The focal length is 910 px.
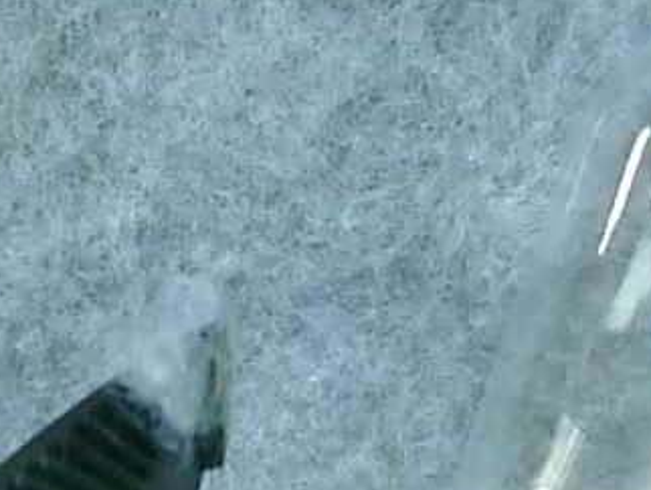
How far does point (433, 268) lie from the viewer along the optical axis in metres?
0.15

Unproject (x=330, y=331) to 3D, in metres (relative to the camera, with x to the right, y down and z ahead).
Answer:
(0.001, 0.014, 0.154)

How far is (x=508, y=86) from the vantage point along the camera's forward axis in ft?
0.46

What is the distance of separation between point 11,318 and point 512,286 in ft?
0.28

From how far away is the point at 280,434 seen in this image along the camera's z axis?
161 mm

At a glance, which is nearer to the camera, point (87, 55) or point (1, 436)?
point (87, 55)

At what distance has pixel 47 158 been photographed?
14.8 centimetres

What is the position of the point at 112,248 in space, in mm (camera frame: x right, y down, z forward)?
(-36, 1, 152)

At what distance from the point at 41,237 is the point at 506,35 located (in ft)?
0.27

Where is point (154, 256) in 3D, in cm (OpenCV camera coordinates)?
(-2.9, 0.2, 15.2)

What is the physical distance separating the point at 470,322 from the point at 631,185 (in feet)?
0.11

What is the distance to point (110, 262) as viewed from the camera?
15.3 cm

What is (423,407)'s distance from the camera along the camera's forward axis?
15.7cm

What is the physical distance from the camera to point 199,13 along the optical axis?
139mm

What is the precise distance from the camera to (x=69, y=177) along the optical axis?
149mm

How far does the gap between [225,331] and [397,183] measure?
3.9cm

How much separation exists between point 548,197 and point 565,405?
3.6 cm

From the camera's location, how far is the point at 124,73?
14.3cm

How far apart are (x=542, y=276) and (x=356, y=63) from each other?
0.147 feet

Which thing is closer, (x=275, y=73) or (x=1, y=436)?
(x=275, y=73)
